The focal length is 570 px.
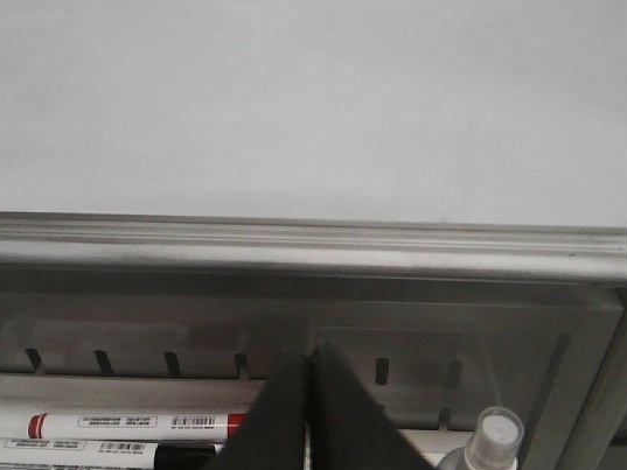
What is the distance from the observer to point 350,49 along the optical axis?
0.21m

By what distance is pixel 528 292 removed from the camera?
222mm

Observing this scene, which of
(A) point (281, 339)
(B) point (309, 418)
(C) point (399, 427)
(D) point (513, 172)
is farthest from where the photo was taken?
(C) point (399, 427)

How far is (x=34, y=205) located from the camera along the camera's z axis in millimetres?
216

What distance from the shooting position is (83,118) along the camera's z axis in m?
0.22

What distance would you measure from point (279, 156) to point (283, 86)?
0.03m

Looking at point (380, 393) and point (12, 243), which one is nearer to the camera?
point (12, 243)

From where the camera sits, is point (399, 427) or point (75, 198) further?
point (399, 427)

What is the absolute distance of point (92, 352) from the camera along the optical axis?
32.0 cm

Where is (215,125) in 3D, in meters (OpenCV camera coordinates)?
(-0.037, -0.041, 0.215)

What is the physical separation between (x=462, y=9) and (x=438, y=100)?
0.04 metres

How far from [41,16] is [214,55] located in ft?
0.23

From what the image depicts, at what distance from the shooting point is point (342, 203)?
21.1cm

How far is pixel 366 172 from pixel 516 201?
0.06 meters

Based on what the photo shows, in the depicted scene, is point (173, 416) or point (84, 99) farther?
point (173, 416)

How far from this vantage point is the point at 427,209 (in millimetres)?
210

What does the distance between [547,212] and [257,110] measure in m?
0.11

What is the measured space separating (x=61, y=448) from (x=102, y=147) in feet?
0.58

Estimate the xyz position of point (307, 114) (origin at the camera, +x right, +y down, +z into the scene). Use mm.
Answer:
(-2, -45, 214)

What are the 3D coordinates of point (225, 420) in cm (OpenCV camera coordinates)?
(-4.8, 10.2, 31.5)

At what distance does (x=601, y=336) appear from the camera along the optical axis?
0.25 meters

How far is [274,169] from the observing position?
213 mm

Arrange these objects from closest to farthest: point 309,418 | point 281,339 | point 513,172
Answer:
point 309,418 → point 513,172 → point 281,339
